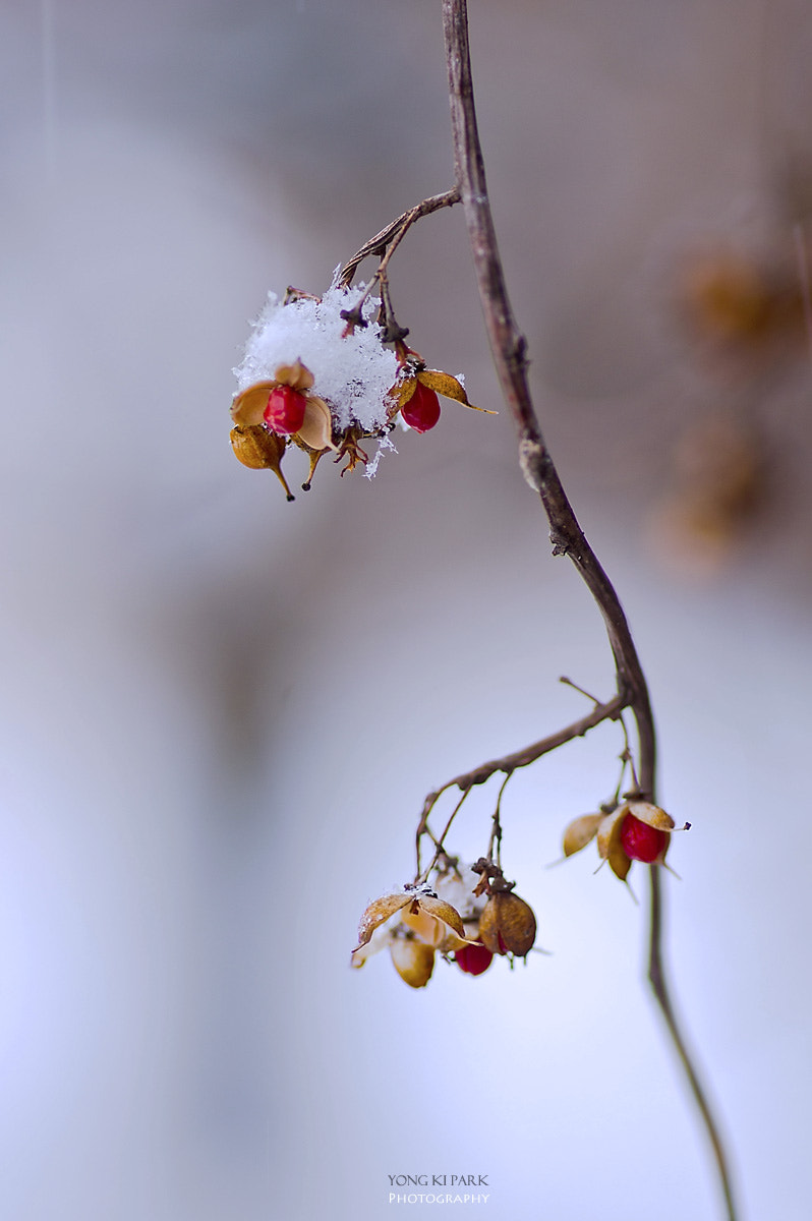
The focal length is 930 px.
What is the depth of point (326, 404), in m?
0.10
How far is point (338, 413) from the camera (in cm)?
10.2
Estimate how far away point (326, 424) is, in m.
0.10
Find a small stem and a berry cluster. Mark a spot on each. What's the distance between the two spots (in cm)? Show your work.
Small stem: pixel (530, 751), depth ≈ 10.5 cm
Berry cluster: pixel (447, 922), depth ≈ 10.3 cm
Offset in the image plane ≈ 2.1 cm
Depth offset = 10.5 - 10.3 = 0.2 cm
Distance = √(offset in the image plane² + depth offset²) = √(2.1² + 0.2²) = 2.1 cm
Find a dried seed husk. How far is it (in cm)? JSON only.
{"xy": [613, 842], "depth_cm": 11.3}
